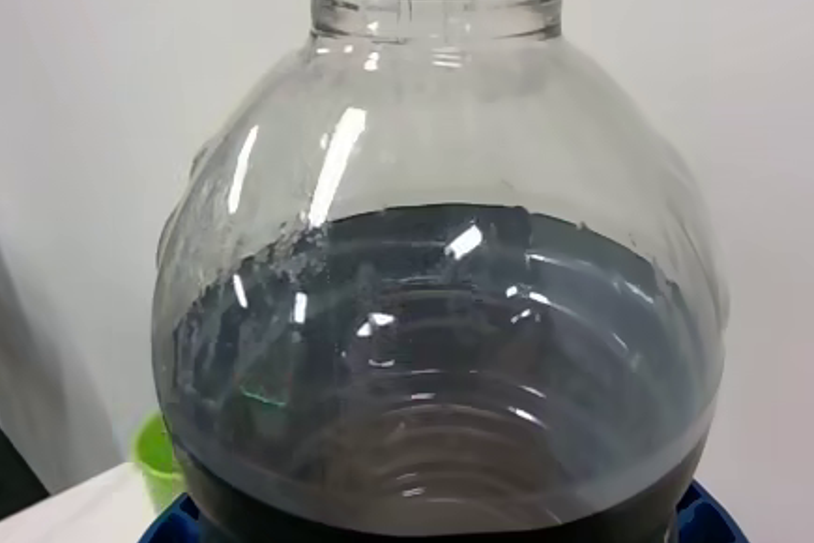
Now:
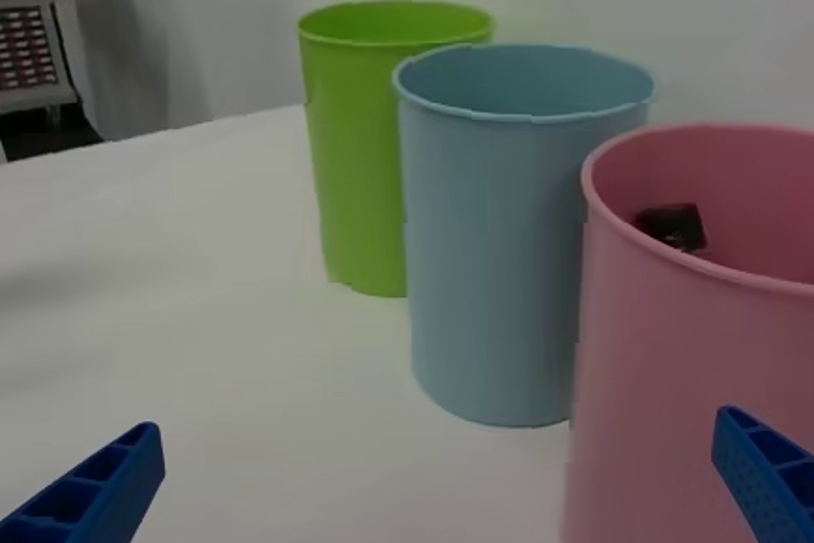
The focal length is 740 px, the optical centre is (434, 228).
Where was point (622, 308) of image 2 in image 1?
out of view
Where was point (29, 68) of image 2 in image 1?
out of view
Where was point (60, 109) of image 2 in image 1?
out of view
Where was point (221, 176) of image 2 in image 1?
out of view
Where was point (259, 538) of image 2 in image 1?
out of view
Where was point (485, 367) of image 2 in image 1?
out of view
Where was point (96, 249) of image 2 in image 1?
out of view
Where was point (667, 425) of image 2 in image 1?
out of view
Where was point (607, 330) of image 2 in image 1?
out of view
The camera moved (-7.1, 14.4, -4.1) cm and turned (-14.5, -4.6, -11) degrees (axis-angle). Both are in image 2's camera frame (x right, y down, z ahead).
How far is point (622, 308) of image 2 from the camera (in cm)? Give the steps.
In image 1: out of view, so can't triangulate
Depth ≈ 29.9 cm
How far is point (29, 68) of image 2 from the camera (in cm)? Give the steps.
In image 1: out of view, so can't triangulate
Depth ≈ 317.4 cm
